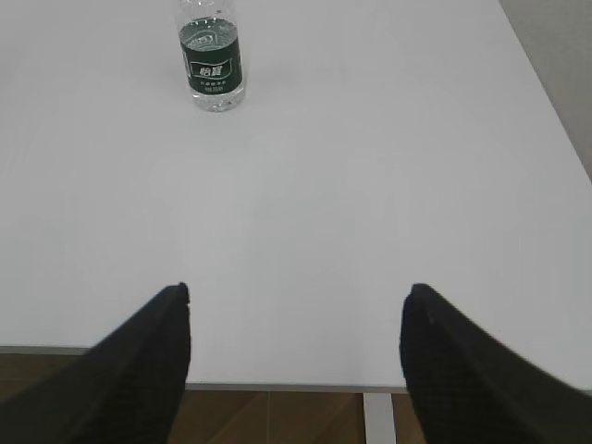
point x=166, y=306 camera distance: 102 mm.
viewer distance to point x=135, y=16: 634 mm.
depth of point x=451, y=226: 422 mm.
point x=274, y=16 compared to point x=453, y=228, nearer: Point x=453, y=228.
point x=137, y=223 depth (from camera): 417 mm.
